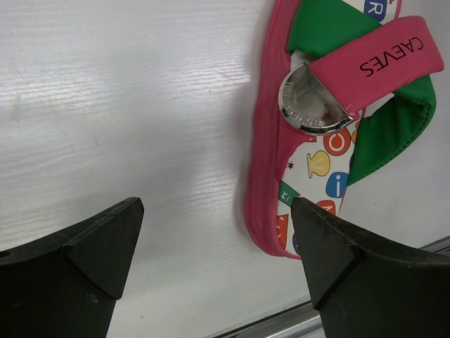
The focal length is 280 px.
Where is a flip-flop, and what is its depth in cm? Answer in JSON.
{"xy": [322, 26], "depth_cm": 18.3}
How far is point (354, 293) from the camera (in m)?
0.080
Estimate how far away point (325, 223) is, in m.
0.103
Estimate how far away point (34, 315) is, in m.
0.069
